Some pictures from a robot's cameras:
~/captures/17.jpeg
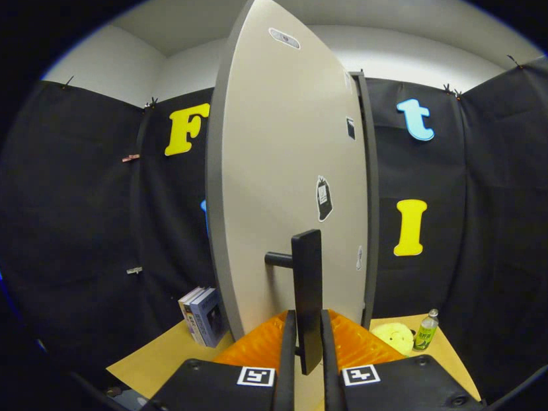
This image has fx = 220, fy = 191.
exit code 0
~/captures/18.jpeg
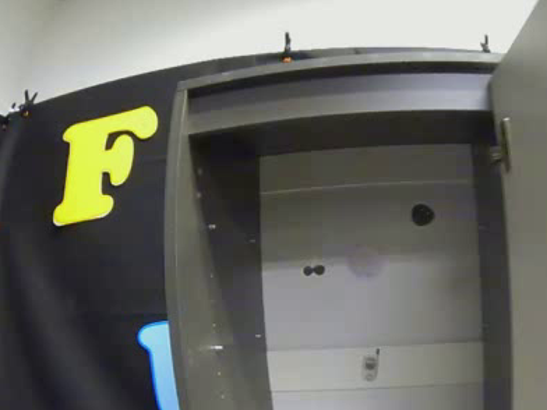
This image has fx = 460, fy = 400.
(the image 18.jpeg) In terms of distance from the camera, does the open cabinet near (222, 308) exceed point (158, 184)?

No

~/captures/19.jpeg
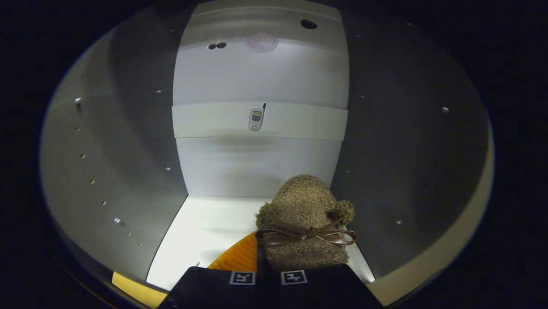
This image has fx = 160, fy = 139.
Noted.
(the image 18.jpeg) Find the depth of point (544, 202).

Around 29.4 cm

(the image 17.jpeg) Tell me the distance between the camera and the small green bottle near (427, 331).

Around 45.0 cm

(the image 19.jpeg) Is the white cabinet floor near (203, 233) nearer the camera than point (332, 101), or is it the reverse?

The white cabinet floor near (203, 233)

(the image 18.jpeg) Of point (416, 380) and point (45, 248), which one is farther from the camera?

Point (45, 248)

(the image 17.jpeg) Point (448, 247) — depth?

Around 78.5 cm

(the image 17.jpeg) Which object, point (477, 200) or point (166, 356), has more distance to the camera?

Point (477, 200)

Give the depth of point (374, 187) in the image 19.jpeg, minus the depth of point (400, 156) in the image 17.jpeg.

-62.4 cm

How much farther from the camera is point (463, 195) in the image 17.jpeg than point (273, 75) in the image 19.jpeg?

49.4 cm

